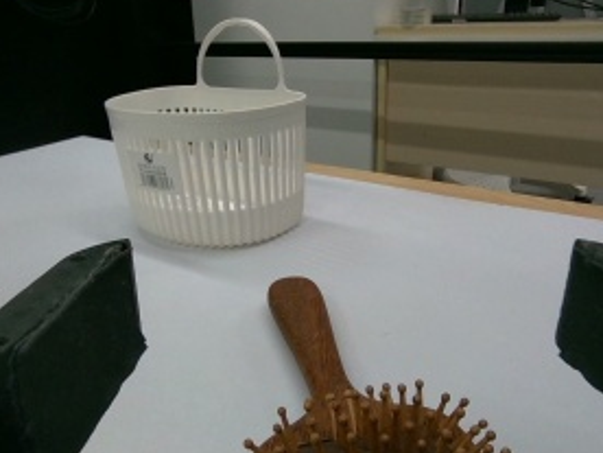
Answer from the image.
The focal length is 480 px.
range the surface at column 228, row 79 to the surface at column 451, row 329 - 1.67 metres
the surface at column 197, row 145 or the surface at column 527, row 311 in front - The surface at column 527, row 311
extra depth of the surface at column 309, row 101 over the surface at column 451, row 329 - 1.38 metres
